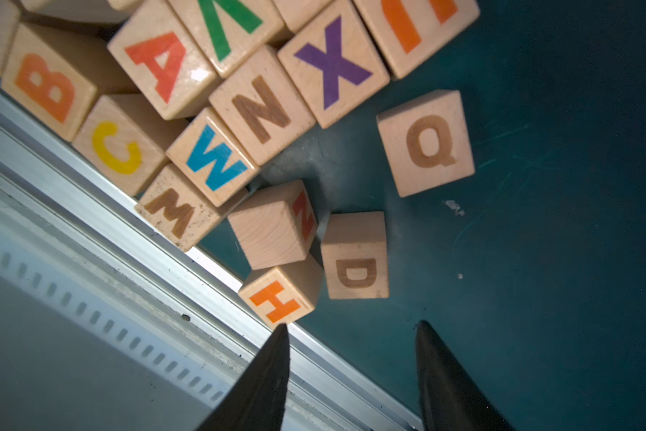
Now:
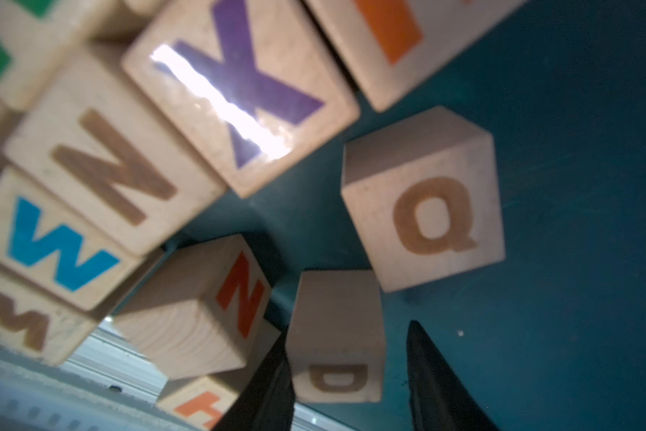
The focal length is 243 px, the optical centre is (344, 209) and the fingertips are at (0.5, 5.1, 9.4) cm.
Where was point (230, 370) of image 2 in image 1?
[294, 262]
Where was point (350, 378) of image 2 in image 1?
[364, 273]
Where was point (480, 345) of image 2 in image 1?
[476, 287]
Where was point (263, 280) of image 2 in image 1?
[313, 216]
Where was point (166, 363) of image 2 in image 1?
[254, 254]
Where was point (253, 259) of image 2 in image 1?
[308, 199]
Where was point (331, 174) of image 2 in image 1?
[366, 133]
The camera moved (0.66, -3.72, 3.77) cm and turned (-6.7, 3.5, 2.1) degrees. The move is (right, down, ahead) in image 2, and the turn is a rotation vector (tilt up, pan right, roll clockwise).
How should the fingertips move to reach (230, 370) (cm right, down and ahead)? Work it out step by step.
Same point in image 1: (294, 262)
Lens distortion: small
With the camera's turn undone = (294, 262) rotated by (6.7, -3.5, -2.1) degrees = (281, 235)
Shift in y = 235 − 370 = -135 px
Pixels from centre = 235 − 209 = 26 px
Depth = (focal length × move down − pixels from centre × move ahead) ÷ shift = (243 × (-3.72) − 26 × 3.77) ÷ (-135) = (-903.96 − 98.02) ÷ (-135) = -1001.98 ÷ (-135) = 7.4 cm
Right of the camera ≈ -3.5 cm
Down from the camera ≈ 4.6 cm
From the fingertips = (right, down, depth) − fingertips = (-3.5, 4.6, 7.4) − (0.5, 5.1, 9.4) = (-4.0, -0.5, -2.0) cm
Between the fingers? maybe
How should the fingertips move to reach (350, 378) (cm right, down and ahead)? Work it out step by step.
Same point in image 1: (364, 273)
Lens distortion: small
With the camera's turn undone = (364, 273) rotated by (6.7, -3.5, -2.1) degrees = (351, 243)
Shift in y = 243 − 378 = -135 px
Pixels from centre = 243 − 209 = 34 px
Depth = (focal length × move down − pixels from centre × move ahead) ÷ shift = (243 × (-3.72) − 34 × 3.77) ÷ (-135) = (-903.96 − 128.18) ÷ (-135) = -1032.14 ÷ (-135) = 7.6 cm
Right of the camera ≈ 0.2 cm
Down from the camera ≈ 5.0 cm
From the fingertips = (right, down, depth) − fingertips = (0.2, 5.0, 7.6) − (0.5, 5.1, 9.4) = (-0.3, -0.1, -1.8) cm
Between the fingers? yes
